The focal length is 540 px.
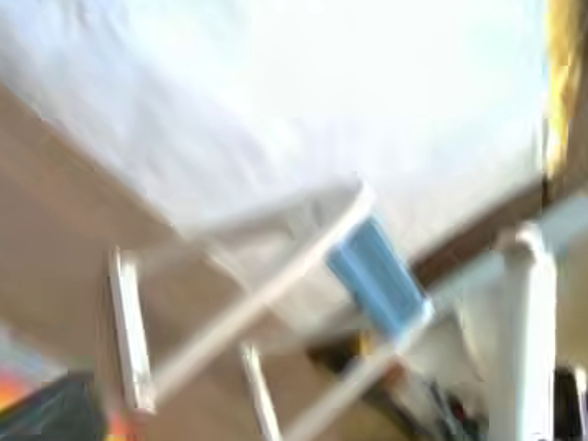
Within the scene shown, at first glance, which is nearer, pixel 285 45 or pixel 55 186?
pixel 55 186

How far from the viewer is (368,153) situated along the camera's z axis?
2.869 feet

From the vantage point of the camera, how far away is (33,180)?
538 millimetres

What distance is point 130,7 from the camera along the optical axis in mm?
582

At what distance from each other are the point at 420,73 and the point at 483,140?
246 millimetres

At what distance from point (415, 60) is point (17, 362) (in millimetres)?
626

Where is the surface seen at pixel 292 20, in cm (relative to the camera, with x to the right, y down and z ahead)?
(-0.1, -24.8, 65.7)

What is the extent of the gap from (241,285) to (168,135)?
344 millimetres

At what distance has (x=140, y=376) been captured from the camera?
0.506m

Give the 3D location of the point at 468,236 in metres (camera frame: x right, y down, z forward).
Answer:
(0.401, 0.036, 1.192)

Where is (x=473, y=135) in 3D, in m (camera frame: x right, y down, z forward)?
(0.326, -0.154, 0.939)

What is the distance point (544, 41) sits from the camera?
83.8 cm

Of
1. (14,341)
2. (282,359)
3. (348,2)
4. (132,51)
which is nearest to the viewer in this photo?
(14,341)

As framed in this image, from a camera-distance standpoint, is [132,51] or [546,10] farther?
[546,10]

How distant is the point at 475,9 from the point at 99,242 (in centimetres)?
58.9

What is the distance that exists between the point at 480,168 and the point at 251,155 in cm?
48.5

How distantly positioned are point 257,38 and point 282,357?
1.843 ft

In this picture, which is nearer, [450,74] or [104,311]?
[104,311]

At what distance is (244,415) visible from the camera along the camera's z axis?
27.27 inches

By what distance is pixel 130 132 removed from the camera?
0.692 metres

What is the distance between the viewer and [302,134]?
0.795m

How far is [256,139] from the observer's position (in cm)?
77.3

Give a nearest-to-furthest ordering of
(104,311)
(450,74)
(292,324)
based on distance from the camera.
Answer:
(104,311) < (450,74) < (292,324)
